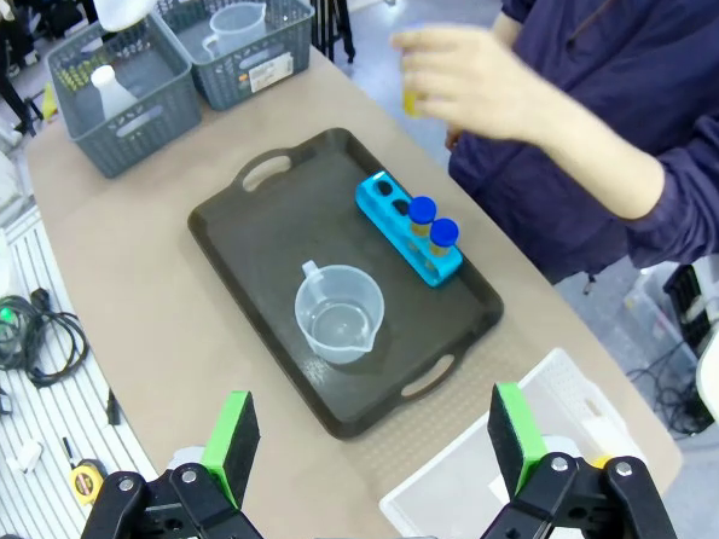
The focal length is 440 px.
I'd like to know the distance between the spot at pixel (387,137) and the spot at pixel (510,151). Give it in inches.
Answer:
7.9 inches
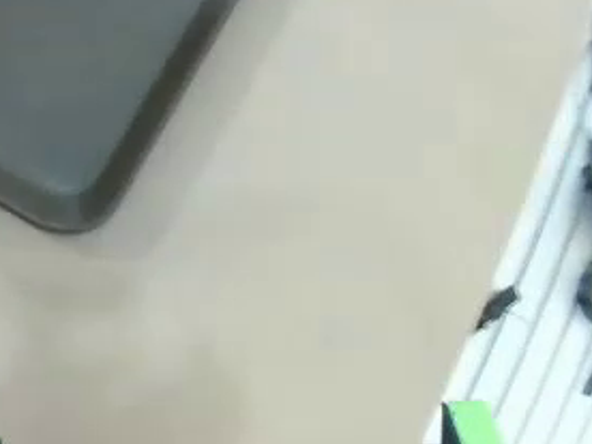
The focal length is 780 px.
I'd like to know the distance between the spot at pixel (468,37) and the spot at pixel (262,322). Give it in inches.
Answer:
9.1 inches
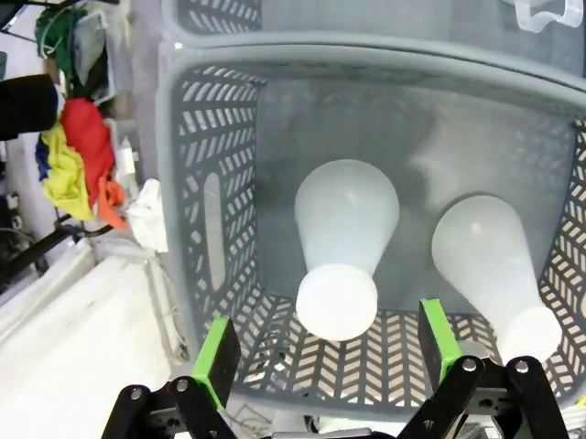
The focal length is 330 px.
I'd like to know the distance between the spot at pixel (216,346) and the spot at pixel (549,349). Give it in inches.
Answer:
6.9 inches
